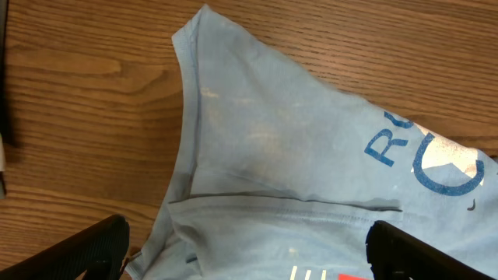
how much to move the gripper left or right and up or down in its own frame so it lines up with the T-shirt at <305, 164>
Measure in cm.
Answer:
4.7 to the right and 4.1 down
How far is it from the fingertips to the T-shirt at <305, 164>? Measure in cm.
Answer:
13.1
